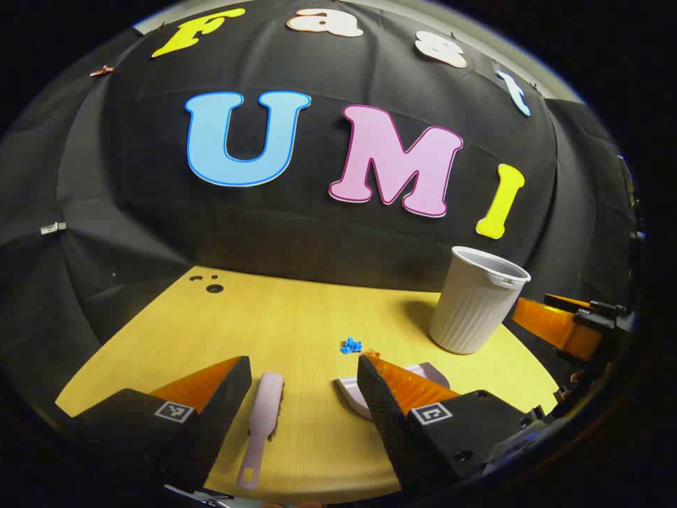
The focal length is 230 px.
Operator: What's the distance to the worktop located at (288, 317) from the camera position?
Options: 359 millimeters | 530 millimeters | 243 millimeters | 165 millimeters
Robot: 530 millimeters
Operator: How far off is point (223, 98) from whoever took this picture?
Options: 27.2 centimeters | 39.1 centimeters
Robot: 39.1 centimeters
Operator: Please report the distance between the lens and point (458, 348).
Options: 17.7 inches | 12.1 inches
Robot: 17.7 inches
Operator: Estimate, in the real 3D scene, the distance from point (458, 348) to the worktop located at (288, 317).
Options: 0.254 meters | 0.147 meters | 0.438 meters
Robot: 0.438 meters
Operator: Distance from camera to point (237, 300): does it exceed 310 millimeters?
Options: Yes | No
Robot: Yes
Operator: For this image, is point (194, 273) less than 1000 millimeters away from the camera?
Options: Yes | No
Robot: Yes
